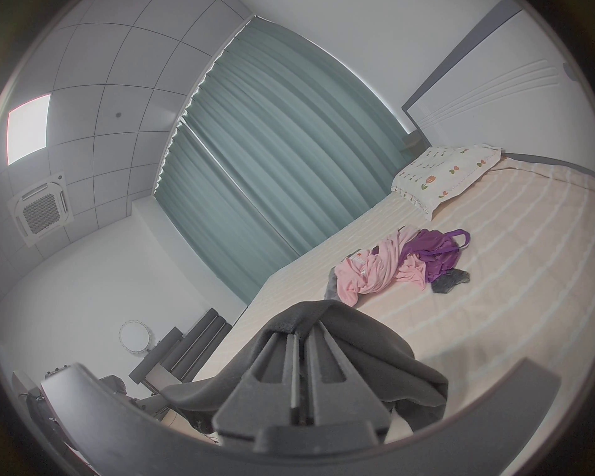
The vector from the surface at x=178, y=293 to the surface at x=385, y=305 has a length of 2.88 m.
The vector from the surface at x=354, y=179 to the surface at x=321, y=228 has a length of 0.62 m.
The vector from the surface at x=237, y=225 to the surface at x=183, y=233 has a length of 1.32 m.
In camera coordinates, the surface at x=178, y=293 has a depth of 2.16 m.
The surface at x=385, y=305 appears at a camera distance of 0.40 m.
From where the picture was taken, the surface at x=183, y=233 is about 2.53 m away.
